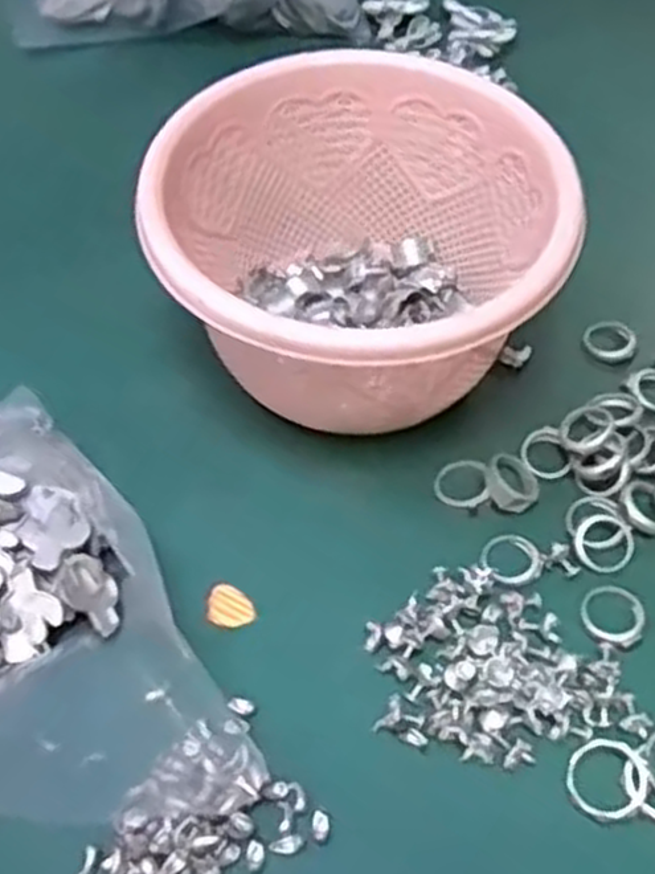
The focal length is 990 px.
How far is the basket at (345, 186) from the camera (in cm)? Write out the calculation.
Edge pixels: (136, 237), (585, 237)
Actual span ≈ 17.1 cm
Apparent span = 585 - 136 = 449 px
Distance = focal length * actual span / apparent span = 990 * 17.1 / 449 = 37.7 cm
